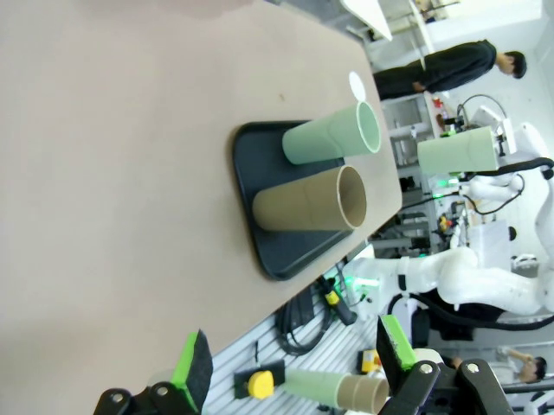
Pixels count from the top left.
Check whether the distance from the camera to the cups @ [321, 176] is below 62cm. Format: JSON
=> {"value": true}
Report the point-to-point distance between point [351, 70] and the tray @ [260, 234]. (Unit: cm) Format: JSON
=> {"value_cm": 64.4}
distance camera the tray @ [260, 234]
(Unit: cm) Format: JSON
=> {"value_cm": 49.7}
What's the distance from my viewpoint to point [309, 47] (cm)? Format: JSON
=> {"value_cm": 69.3}
43cm: is point [351, 70] farther than that from the camera? Format: JSON
=> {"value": true}
does point [465, 237] exceed 100cm in distance from the camera
Format: JSON
=> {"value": true}
What is the true 3D distance from the cups @ [321, 176] to point [419, 272] (cm)? Format: JSON
=> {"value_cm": 62.9}
